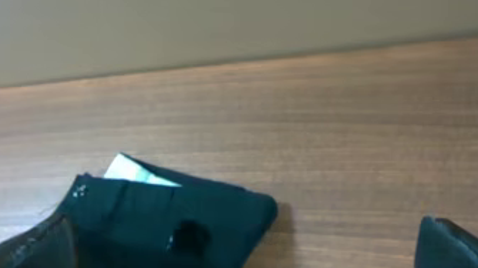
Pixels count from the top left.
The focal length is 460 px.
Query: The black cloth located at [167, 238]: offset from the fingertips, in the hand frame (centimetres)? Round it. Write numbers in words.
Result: Left by nine centimetres; down by twenty-eight centimetres; forward by twenty-eight centimetres.
